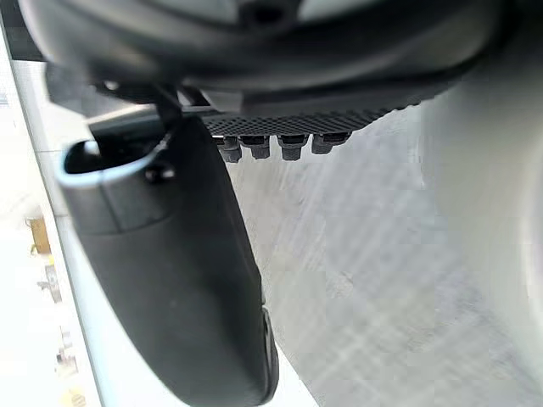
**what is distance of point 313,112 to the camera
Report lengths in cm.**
6.6 cm.

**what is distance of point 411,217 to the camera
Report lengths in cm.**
64.6 cm.

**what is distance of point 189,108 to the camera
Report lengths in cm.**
6.2 cm.

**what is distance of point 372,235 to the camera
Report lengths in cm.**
74.1 cm.

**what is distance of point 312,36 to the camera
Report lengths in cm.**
4.4 cm.

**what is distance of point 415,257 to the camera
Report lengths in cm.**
65.9 cm.

